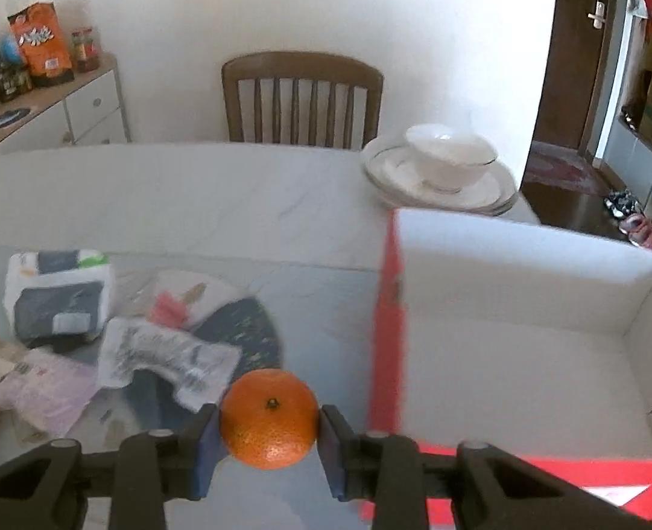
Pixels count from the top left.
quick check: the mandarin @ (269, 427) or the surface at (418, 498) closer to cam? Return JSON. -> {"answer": "surface at (418, 498)"}
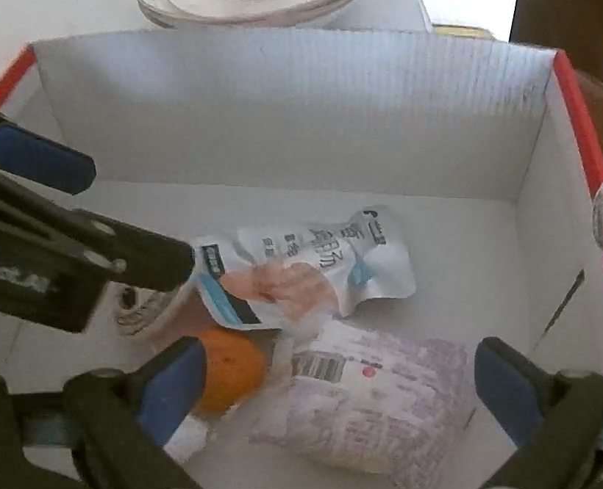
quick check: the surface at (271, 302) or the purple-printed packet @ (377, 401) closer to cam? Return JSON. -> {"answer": "purple-printed packet @ (377, 401)"}
